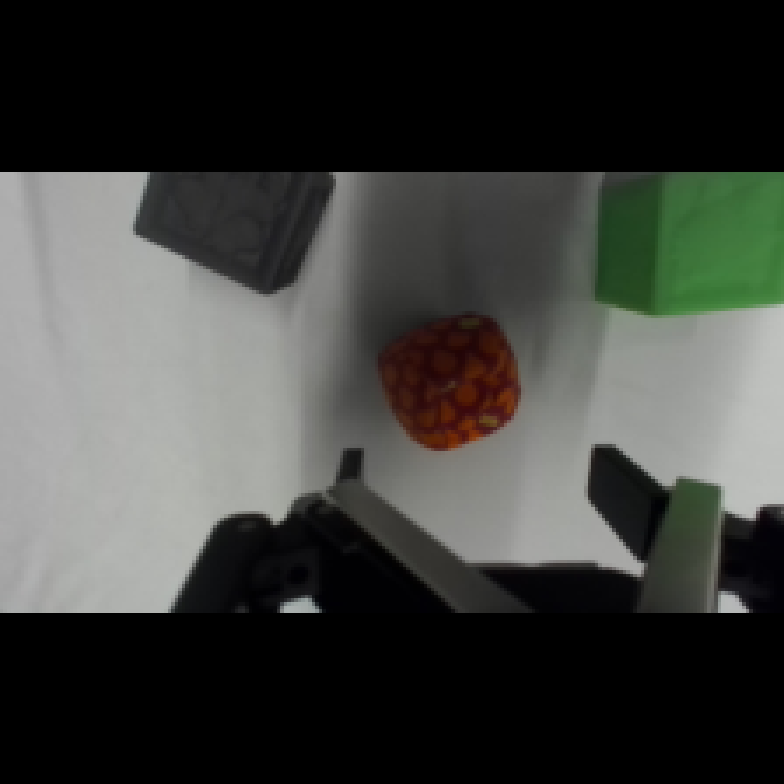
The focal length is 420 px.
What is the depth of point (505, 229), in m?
0.213
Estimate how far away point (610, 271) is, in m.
0.207
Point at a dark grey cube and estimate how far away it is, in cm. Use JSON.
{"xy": [236, 218], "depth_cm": 16.2}
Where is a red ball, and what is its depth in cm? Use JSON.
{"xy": [453, 383], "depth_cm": 18.8}
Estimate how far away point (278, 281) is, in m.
0.177
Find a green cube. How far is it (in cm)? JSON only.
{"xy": [691, 236], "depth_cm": 17.0}
